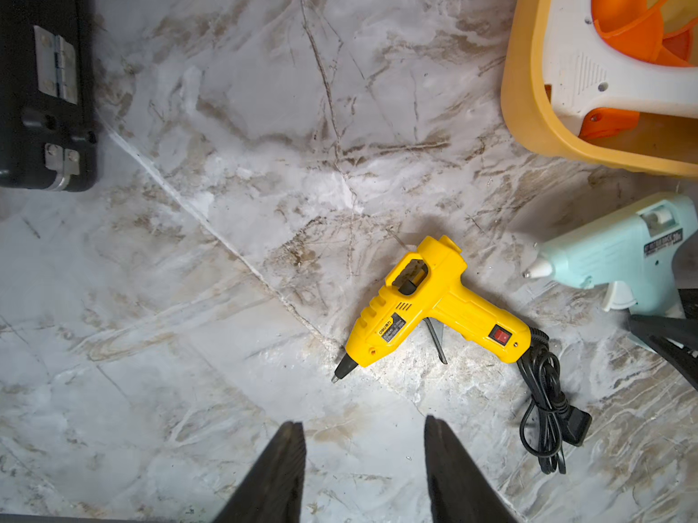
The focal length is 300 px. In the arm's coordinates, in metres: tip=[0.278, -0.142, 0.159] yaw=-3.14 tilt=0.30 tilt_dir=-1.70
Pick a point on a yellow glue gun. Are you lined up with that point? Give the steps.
Yellow glue gun: pixel (434, 306)
Spot straight below the gripper: (359, 298)
Error right in the picture ~ 0.054 m
Error up in the picture ~ 0.001 m
Picture right, in the arm's axes = (cos(yaw), sin(yaw)) = (cos(-3.14), sin(-3.14)) = (-1.000, -0.002)
Picture up, in the arm's axes = (-sin(yaw), cos(yaw)) = (0.002, -1.000)
Move = error right * picture right + error up * picture up = 0.054 * (-1.000, -0.002) + 0.001 * (0.002, -1.000) = (-0.054, -0.001) m
Target = tip + move = (0.278, -0.142) + (-0.054, -0.001) = (0.224, -0.143) m
Distance to move = sqrt((-0.054)**2 + (-0.001)**2) = 0.054 m
Lined up (within 0.02 m)? 0.054 >= 0.02, so no
